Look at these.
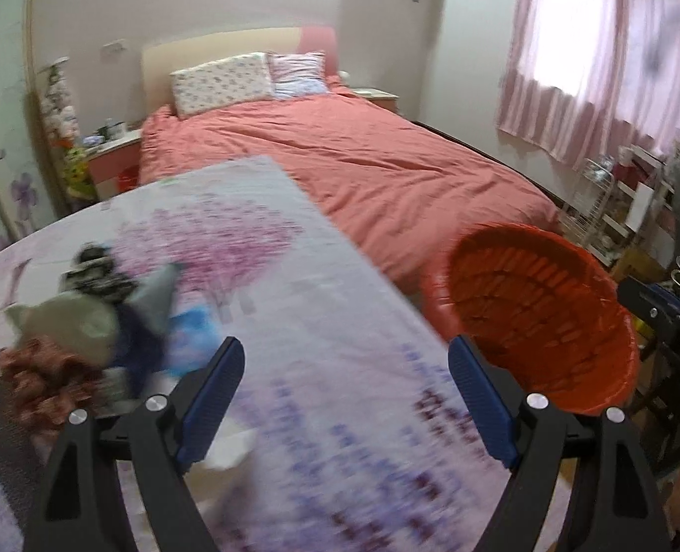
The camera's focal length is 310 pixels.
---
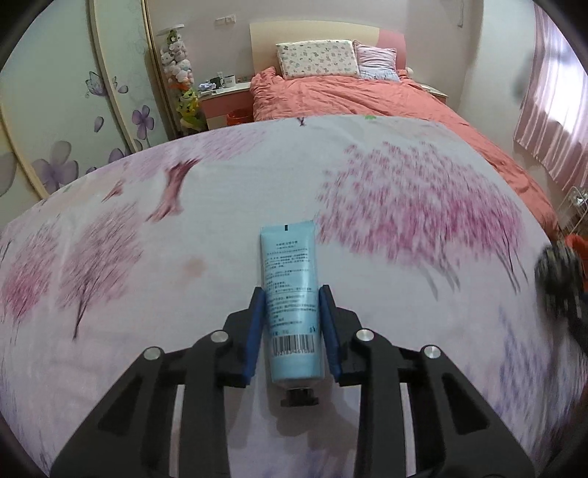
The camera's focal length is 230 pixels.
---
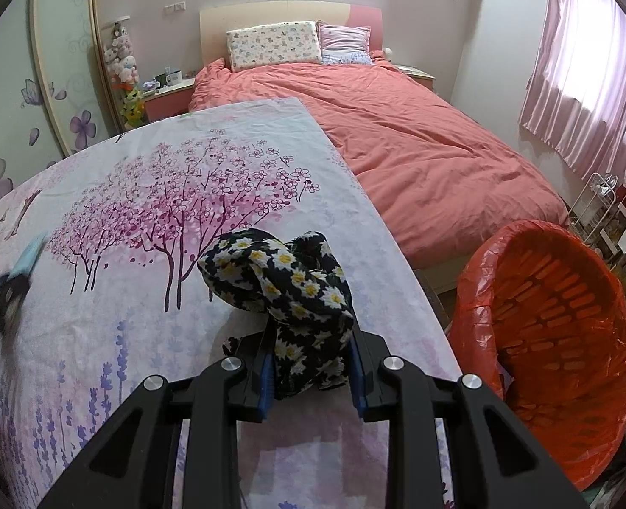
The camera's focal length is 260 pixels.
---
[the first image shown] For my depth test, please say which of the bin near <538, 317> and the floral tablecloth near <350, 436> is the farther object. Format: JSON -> {"answer": "bin"}
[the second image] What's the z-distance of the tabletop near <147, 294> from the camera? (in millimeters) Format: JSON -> {"answer_mm": 128}
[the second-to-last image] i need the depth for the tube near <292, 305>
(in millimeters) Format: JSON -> {"answer_mm": 106}
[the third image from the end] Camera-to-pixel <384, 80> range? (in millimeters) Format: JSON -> {"answer_mm": 2406}
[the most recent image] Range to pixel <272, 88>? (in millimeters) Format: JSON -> {"answer_mm": 1130}
